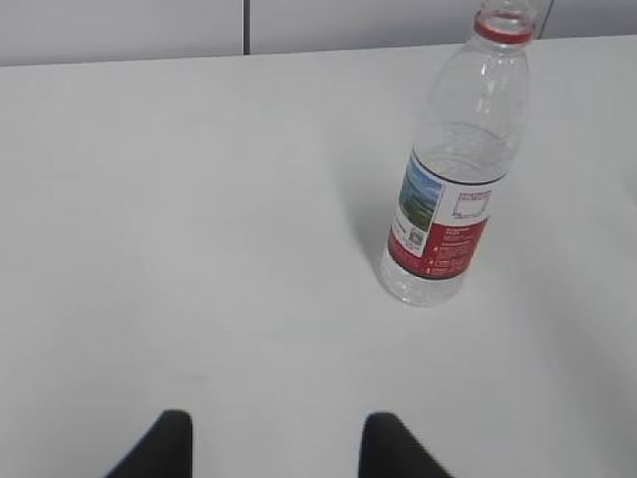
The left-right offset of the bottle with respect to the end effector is 4 inches right.
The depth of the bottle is 14 inches.
